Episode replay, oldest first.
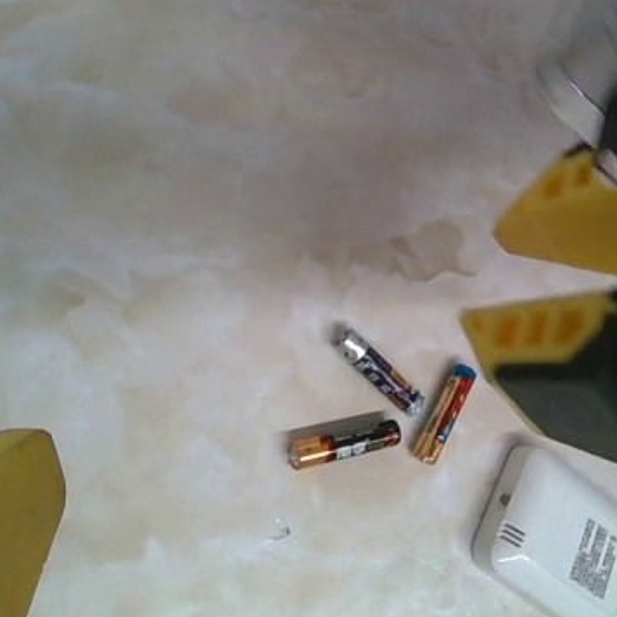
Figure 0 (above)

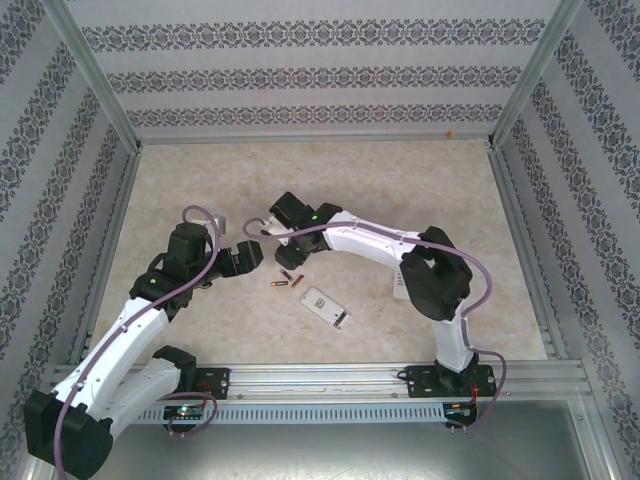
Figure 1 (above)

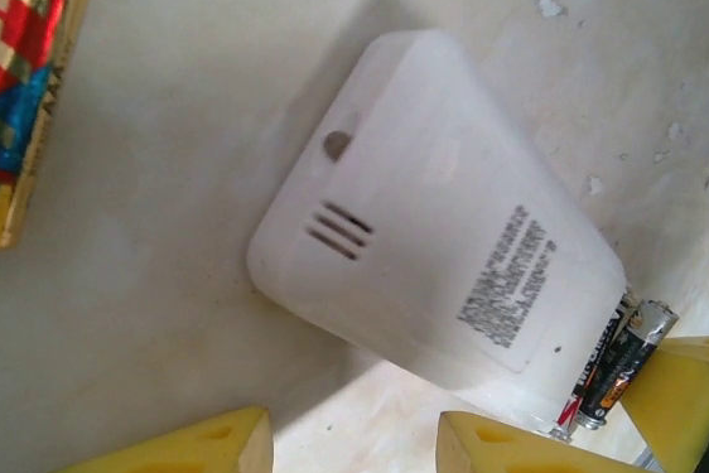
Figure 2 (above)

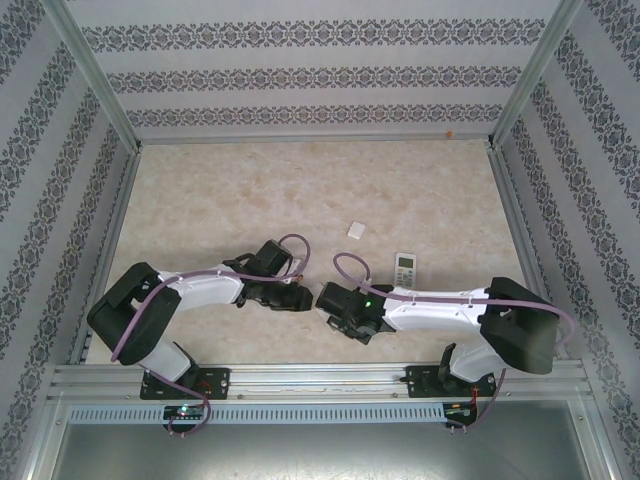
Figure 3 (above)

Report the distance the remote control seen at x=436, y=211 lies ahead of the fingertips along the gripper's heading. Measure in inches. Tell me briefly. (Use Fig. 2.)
Roughly 0.4 inches ahead of the tips.
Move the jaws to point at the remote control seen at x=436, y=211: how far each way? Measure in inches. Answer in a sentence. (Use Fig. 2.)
Slide 0.5 inches to the right and 1.6 inches up.
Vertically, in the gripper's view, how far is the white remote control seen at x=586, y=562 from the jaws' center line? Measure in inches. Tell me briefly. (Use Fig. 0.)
Approximately 7.0 inches down.
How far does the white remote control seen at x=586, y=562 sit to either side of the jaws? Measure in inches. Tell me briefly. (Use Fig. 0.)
3.2 inches to the right, roughly.
